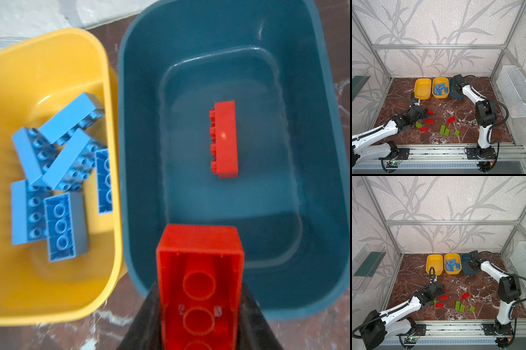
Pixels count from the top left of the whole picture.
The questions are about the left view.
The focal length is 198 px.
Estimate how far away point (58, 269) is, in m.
0.226
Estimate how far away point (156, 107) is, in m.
0.224
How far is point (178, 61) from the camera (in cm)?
22.5
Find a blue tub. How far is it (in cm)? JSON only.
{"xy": [326, 181], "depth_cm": 14.8}
